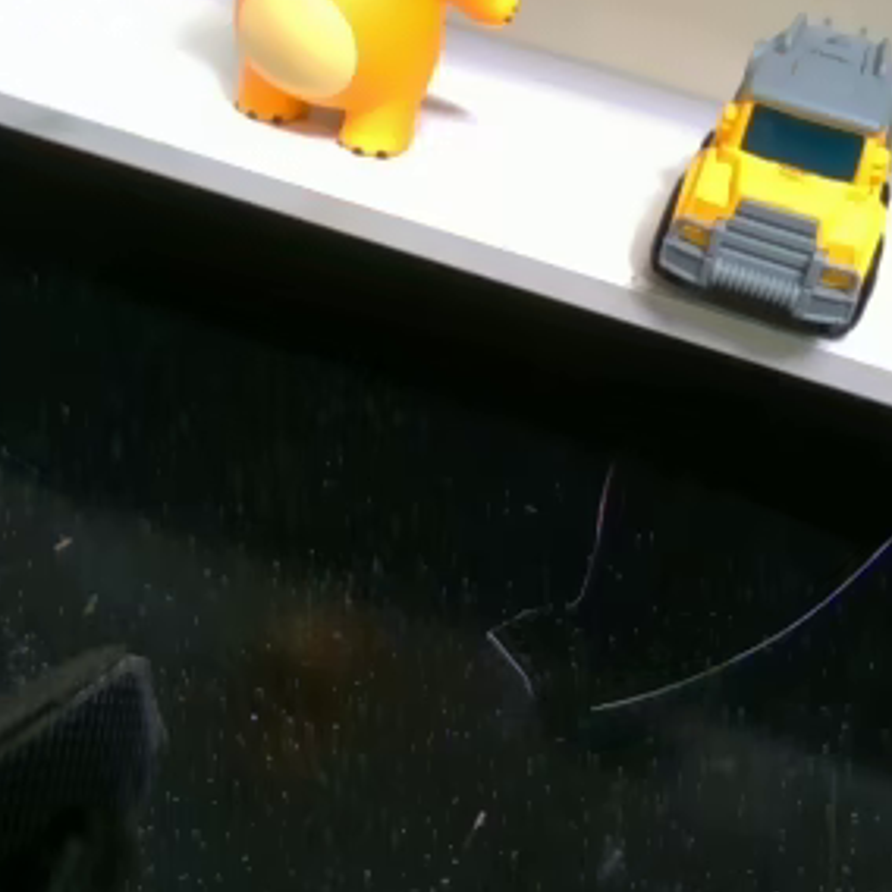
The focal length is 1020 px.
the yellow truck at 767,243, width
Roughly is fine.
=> about 5 centimetres
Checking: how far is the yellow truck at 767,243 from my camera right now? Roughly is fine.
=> about 27 centimetres
